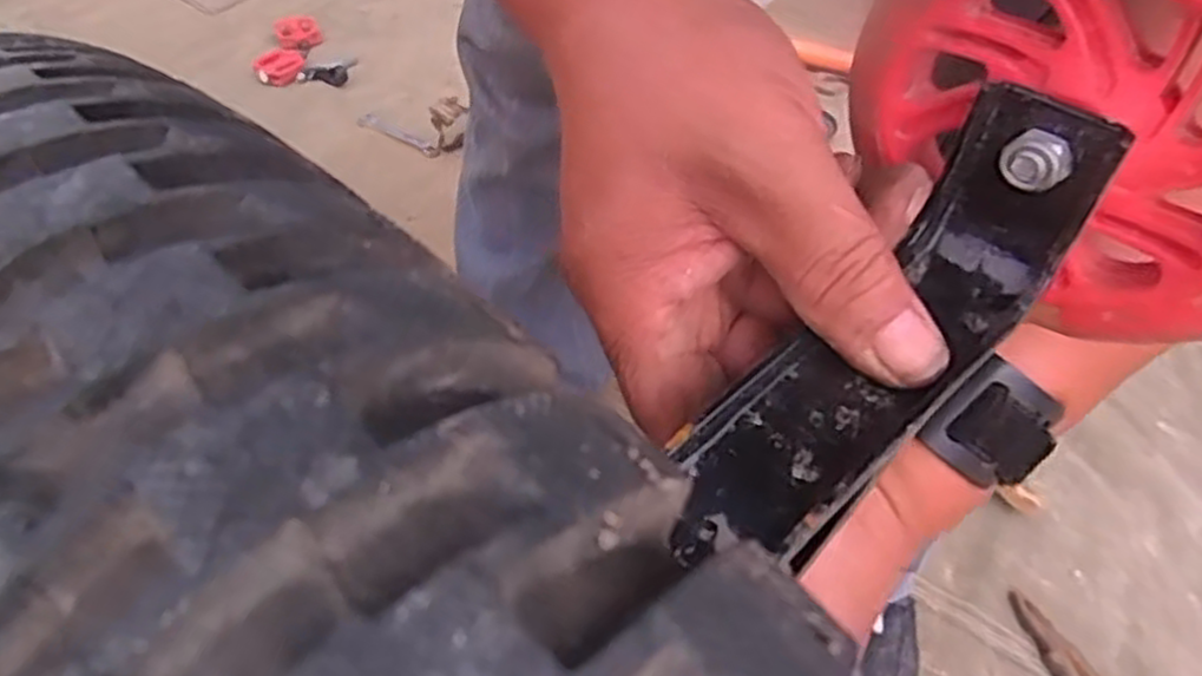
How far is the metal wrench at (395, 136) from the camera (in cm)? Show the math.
Edges: (361, 116), (440, 153)
Real span across the line of sight ≈ 13.2 cm
Span in pixels = √((440 - 361)² + (153 - 116)²) = 87 px
Focal length ≈ 830 px
Depth = focal length × real span / span in pixels = 830 × 13.2 / 87 = 125.9 cm
